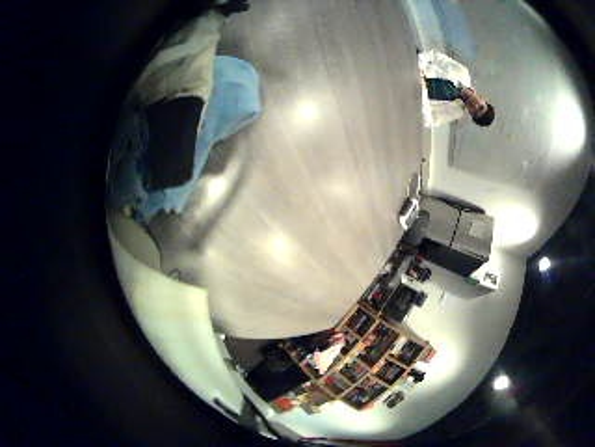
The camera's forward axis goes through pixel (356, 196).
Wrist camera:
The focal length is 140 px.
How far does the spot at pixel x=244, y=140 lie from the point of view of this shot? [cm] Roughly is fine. 16
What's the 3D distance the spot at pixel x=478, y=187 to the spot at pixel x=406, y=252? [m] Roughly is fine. 1.58
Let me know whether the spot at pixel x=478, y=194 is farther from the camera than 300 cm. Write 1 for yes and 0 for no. 0
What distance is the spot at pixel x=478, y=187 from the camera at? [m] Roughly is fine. 1.59
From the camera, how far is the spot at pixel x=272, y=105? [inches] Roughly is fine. 7
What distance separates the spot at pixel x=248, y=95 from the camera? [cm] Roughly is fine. 12
